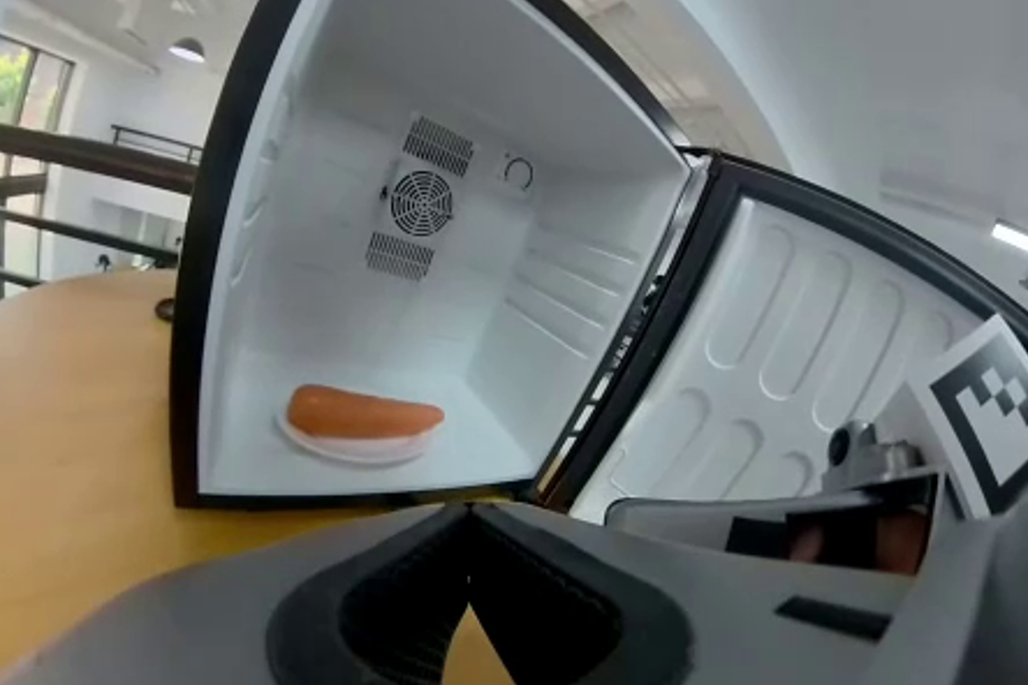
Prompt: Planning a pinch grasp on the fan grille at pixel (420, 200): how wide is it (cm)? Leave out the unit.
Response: 7.5

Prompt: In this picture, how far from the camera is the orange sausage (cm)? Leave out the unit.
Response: 31.8

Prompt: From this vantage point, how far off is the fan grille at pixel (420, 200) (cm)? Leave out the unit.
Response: 42.5

